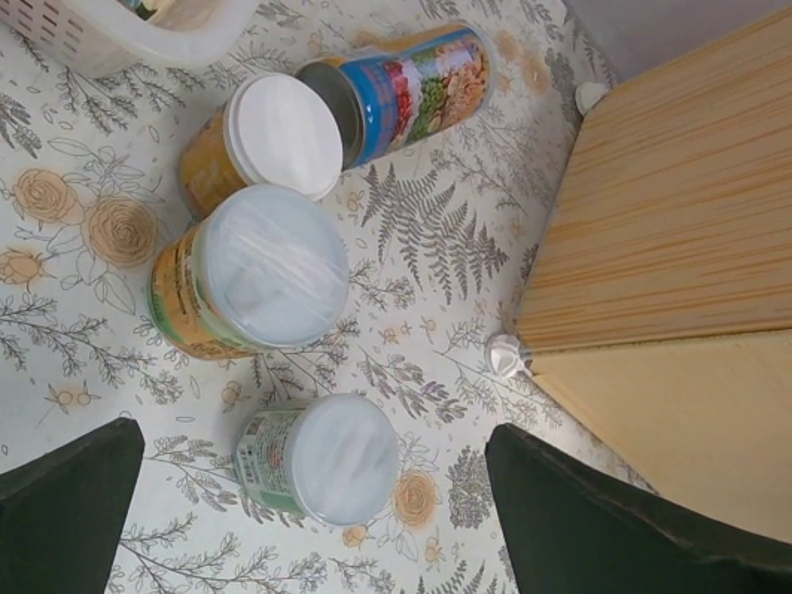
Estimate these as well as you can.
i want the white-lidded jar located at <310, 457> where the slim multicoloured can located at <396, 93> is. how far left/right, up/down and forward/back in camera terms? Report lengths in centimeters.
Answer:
5.0 centimetres to the right, 20.6 centimetres up, 5.6 centimetres forward
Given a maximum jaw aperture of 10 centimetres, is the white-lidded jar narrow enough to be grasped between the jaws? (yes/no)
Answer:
Yes
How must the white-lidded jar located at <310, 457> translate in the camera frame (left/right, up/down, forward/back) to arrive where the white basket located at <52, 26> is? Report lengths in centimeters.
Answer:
11.4 centimetres to the left, 19.7 centimetres up, 2.9 centimetres back
